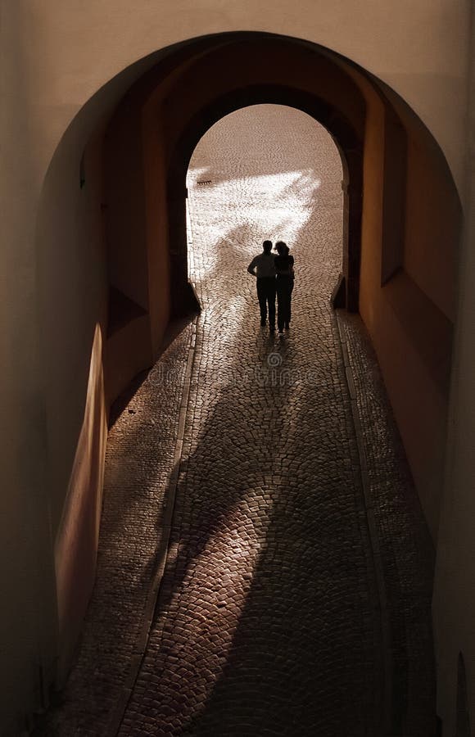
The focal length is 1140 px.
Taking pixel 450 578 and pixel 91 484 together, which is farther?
pixel 91 484

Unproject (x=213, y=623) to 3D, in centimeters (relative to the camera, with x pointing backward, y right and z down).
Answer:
(-894, -19, 200)

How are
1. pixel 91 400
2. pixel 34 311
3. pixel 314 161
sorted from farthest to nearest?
pixel 314 161 > pixel 91 400 > pixel 34 311

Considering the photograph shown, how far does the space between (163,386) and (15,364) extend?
19.0 ft

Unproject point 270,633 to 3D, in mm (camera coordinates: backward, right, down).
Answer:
(-8773, 255, 2036)

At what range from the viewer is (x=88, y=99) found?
284 inches

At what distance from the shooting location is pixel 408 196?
41.7 ft

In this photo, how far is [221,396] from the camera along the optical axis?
12.6 metres

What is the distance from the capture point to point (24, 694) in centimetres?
778

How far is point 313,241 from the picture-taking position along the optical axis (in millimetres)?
18250

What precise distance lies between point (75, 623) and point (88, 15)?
4.44m

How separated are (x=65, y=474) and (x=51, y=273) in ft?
4.77

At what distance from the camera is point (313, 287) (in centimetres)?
1630

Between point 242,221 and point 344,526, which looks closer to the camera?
point 344,526

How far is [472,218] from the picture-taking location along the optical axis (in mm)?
7020

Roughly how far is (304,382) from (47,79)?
253 inches

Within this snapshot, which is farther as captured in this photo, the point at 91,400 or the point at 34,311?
the point at 91,400

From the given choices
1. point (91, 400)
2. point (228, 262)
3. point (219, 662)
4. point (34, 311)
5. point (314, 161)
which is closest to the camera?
point (34, 311)

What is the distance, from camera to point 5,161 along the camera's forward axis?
6.92 metres

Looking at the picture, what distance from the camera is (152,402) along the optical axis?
12586mm

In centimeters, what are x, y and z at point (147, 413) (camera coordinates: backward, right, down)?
(-1230, -97, 49)

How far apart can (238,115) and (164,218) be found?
13.8 meters

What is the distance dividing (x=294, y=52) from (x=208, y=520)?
21.6 ft
